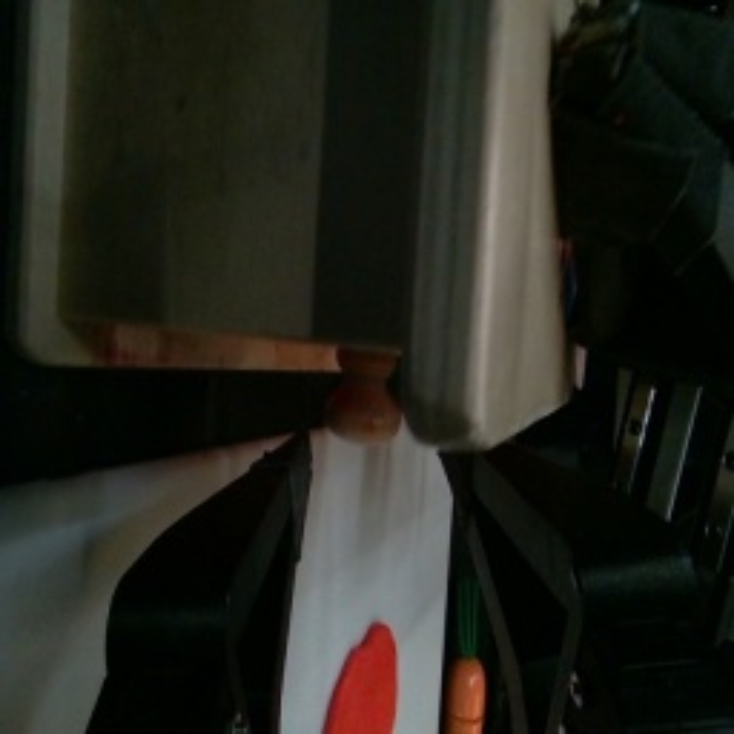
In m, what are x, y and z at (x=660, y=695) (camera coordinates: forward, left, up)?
(0.066, -0.043, -0.036)

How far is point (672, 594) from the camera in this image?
73mm

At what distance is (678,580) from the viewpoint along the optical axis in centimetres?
7.3

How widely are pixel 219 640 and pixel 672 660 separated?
71 millimetres

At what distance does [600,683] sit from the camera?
0.224 ft

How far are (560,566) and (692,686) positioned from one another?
0.070 ft

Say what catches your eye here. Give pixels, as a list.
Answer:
- knob (368, 402)

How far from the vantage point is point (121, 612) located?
70 mm

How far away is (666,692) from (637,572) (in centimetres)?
1.3

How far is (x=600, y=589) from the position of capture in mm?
72

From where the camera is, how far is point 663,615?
0.073 metres

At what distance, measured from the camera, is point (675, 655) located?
70mm

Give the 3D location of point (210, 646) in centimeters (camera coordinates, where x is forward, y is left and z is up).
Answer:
(6.9, 2.5, -3.2)

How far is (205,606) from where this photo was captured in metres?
0.070
